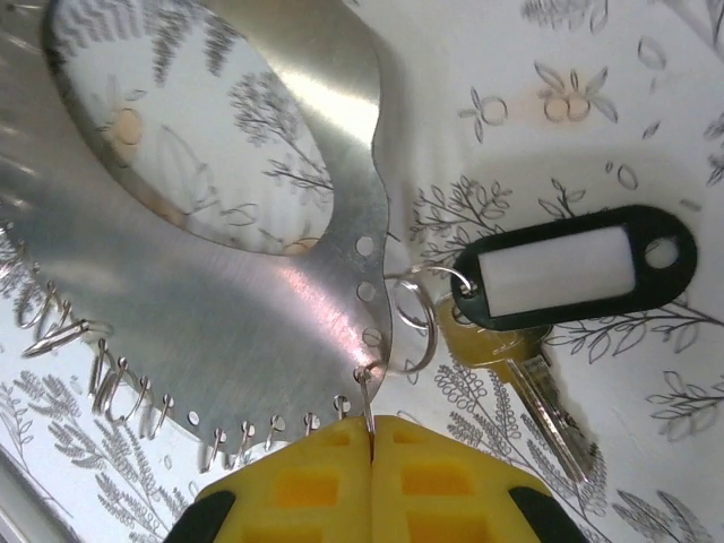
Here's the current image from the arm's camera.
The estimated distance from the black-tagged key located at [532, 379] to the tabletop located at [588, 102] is 0.061m.
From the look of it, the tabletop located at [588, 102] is 0.090m from the camera.
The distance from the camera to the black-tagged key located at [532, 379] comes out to 0.101m.
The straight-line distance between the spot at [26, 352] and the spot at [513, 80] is 0.186m.
